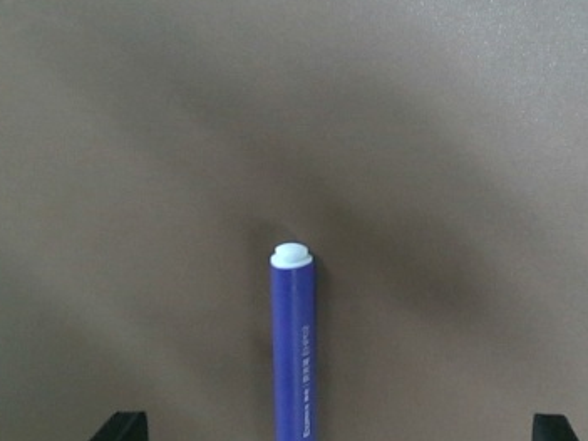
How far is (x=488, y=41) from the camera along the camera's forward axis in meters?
0.208

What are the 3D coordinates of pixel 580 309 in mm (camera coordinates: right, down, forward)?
(104, 33, 226)

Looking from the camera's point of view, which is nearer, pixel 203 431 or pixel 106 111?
pixel 106 111

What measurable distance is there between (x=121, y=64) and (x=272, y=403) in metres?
0.140

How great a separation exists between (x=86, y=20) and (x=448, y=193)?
0.141m

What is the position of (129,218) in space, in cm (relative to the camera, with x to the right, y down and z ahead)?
(-6.0, -0.1, 25.3)

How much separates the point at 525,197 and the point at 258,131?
0.097 metres

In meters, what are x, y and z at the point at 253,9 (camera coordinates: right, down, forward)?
(-0.013, -0.072, 0.222)

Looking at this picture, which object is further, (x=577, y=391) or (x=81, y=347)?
(x=81, y=347)

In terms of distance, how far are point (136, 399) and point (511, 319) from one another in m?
0.151

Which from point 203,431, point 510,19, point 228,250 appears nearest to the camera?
point 510,19

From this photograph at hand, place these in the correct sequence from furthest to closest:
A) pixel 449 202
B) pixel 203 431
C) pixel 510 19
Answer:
pixel 203 431
pixel 449 202
pixel 510 19

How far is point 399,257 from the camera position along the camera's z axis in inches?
9.26

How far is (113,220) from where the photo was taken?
25.4cm

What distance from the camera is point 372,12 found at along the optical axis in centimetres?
21.4

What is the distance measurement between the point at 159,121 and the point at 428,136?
96mm

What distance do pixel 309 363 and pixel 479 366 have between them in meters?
0.064

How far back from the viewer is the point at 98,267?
10.27 inches

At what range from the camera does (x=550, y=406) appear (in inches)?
9.40

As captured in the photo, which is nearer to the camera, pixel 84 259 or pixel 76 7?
pixel 76 7

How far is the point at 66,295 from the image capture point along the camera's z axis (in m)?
0.267

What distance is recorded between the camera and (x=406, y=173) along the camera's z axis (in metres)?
0.226

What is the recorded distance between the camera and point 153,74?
23.6cm
